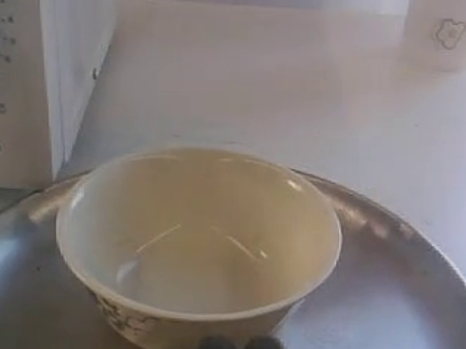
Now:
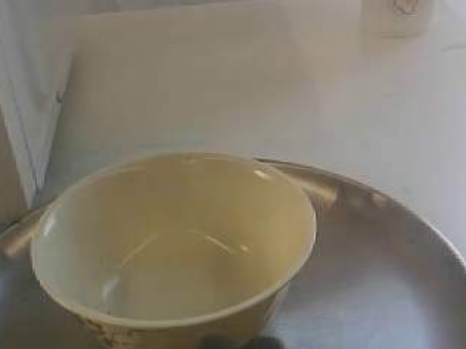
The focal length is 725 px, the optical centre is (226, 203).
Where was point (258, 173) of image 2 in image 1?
[291, 183]
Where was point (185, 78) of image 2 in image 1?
[219, 76]
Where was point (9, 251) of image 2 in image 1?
[33, 216]
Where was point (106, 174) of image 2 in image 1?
[139, 158]
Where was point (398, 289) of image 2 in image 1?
[409, 318]
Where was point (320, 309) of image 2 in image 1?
[330, 326]
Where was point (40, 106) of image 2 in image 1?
[78, 80]
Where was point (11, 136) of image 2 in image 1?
[49, 105]
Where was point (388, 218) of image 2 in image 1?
[407, 247]
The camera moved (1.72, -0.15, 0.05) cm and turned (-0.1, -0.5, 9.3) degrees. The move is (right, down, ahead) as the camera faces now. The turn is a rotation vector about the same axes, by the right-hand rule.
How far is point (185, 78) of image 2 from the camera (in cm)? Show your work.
In image 1: (219, 76)
Lens distortion: small
With the camera's turn undone = (219, 76) rotated by (0.1, 0.5, -9.3) degrees = (205, 77)
Disparity in x = 205 - 185 = 20 px
Pixels from centre = 205 - 226 = -21 px
Depth = (focal length · move right - pixels from centre · move ahead) / disparity = (725 · 1.72 - (-21) · 0.05) / 20 = (1247 - (-1.05)) / 20 = 1248.05 / 20 = 62.4 cm
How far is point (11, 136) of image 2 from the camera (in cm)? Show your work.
In image 1: (49, 105)
Lens distortion: small
With the camera's turn undone = (49, 105) rotated by (0.1, 0.5, -9.3) degrees = (42, 133)
Disparity in x = 42 - 11 = 31 px
Pixels from centre = 42 - 226 = -184 px
Depth = (focal length · move right - pixels from centre · move ahead) / disparity = (725 · 1.72 - (-184) · 0.05) / 31 = (1247 - (-9.2)) / 31 = 1256.2 / 31 = 40.5 cm
